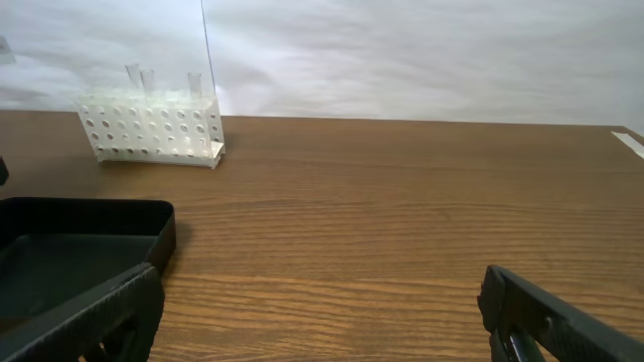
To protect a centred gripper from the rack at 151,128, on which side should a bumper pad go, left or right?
left

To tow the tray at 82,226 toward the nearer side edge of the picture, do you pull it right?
no

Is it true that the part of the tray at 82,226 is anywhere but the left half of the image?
no

